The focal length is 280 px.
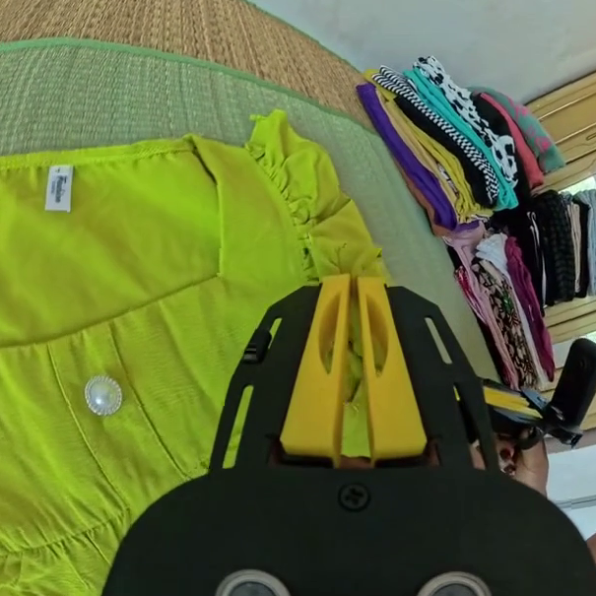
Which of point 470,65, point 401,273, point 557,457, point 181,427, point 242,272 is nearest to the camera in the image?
point 181,427

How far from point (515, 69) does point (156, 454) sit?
133.8 cm

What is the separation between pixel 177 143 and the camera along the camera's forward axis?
168 millimetres

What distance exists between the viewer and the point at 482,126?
35.9 centimetres

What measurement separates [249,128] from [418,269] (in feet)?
1.006

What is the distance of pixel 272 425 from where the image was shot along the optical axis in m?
0.069

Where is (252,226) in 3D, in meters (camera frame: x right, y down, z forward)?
(-0.033, -0.050, 0.193)

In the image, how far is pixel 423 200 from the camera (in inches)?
18.55

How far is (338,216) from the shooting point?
0.263m

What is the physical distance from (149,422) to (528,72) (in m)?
1.423

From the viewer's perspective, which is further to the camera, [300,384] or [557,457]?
[557,457]

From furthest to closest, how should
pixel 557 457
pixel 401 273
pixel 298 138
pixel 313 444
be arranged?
pixel 557 457 > pixel 401 273 > pixel 298 138 > pixel 313 444

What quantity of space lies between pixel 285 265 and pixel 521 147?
1031 mm

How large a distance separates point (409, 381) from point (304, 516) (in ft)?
0.150

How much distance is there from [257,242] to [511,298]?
0.548 metres

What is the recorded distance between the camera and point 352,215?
0.291 metres

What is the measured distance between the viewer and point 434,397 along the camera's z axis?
0.067 m

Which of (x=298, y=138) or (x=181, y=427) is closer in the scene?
(x=181, y=427)

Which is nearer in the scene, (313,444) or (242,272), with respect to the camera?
(313,444)

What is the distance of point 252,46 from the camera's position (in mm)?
291

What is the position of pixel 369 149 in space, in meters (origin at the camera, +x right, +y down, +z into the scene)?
(0.113, -0.251, 0.414)

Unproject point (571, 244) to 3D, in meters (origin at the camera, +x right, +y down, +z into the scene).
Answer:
(0.934, -0.182, 0.633)

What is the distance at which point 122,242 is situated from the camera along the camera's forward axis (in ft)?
0.478
